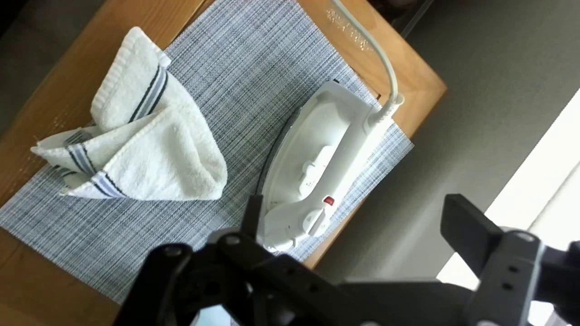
What's the depth to the white cloth at (163, 153), in centimeters? 37.1 centimetres
Estimate the camera's range to the iron at (346, 160). (in centimeters) 33.6 centimetres
Where along the depth axis is point (88, 155), counting from the camera, in centimeters? 34.7 centimetres
depth from camera for point (530, 211)
(in centimeters) 42.0 centimetres
Which has more distance from the camera: point (365, 117) or point (500, 70)? Point (500, 70)
Of the two, point (21, 68) and point (49, 142), which is closest to the camera? Point (49, 142)
Next, the distance between the iron at (346, 160) and the white cloth at (163, 153). (in centimeters) 20.1 centimetres
Checking: how far is point (21, 238) from my camera right now, in centimeters? 39.5 centimetres
